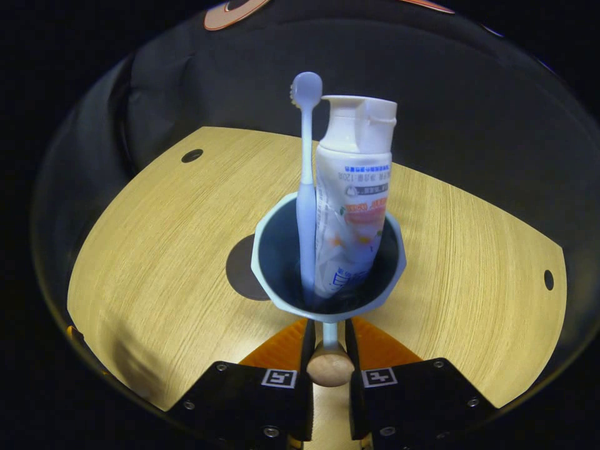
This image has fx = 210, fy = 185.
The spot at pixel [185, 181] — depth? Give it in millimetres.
Depth: 312 mm.
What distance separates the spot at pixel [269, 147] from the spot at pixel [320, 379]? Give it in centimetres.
38.4 cm or so.
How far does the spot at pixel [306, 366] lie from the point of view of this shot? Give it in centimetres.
Looks like 7.9 cm.
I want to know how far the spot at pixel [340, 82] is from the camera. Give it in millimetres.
It's about 221 mm away.
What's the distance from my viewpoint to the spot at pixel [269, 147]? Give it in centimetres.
It's about 35.1 cm away.
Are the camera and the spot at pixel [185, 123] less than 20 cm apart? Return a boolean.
false
